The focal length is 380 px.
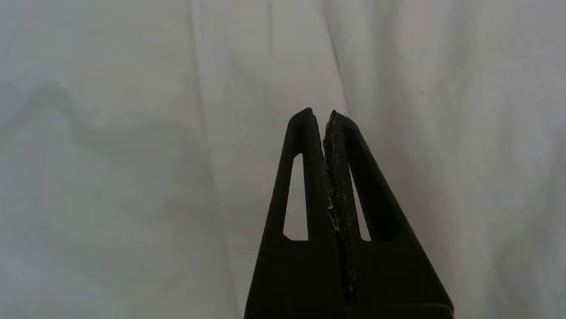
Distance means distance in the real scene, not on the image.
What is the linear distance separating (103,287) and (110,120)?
81 millimetres

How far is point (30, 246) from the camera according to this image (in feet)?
0.621

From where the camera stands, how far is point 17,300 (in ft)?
0.608

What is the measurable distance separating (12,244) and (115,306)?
0.059 m

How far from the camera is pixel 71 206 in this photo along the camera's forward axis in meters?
0.191

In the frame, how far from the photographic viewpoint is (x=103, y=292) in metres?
0.187

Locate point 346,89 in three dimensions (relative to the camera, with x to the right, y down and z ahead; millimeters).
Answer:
(31, -34, 185)

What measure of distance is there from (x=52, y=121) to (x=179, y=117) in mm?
64

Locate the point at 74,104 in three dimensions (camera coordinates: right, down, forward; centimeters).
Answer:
(-10.6, -2.8, 19.5)

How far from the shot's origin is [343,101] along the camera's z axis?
18.5cm

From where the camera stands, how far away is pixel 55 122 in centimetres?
19.6

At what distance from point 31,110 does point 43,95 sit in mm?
10

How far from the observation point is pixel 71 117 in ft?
0.641

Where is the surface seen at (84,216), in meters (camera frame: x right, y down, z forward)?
(-0.097, 0.028, 0.190)

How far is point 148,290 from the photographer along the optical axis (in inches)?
7.34

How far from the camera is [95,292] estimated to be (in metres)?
0.187
